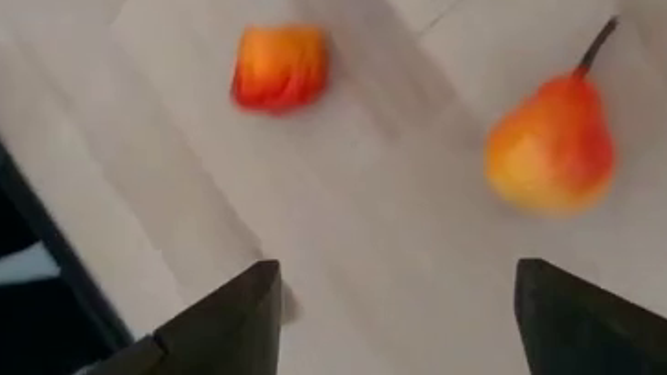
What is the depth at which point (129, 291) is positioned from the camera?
261mm

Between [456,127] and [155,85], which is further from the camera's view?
[155,85]

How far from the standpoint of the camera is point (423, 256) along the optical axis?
192 mm

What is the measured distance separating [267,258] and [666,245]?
0.429 feet

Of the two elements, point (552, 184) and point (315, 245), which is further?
point (315, 245)

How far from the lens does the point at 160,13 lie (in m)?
0.211

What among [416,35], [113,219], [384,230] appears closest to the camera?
[416,35]

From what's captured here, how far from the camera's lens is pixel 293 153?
204 millimetres

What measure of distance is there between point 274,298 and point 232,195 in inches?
4.95

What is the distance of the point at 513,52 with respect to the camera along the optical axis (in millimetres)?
162

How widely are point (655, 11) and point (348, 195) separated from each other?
0.337ft

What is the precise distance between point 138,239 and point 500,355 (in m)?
0.151

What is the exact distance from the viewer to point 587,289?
9.0cm

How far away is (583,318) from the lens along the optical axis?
0.081m

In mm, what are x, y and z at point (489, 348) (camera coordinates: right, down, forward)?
(50, 52, 191)

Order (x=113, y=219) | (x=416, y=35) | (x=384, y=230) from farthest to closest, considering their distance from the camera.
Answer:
1. (x=113, y=219)
2. (x=384, y=230)
3. (x=416, y=35)

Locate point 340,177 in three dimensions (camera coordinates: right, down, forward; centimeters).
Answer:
(0.2, -0.3, 19.8)

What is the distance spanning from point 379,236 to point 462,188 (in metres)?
0.034

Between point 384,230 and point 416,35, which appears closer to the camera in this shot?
point 416,35

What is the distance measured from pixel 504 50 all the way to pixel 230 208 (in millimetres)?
114

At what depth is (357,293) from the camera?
0.682ft

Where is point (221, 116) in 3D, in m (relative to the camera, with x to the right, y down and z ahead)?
(-0.040, -0.025, 0.213)

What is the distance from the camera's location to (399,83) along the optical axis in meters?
0.179
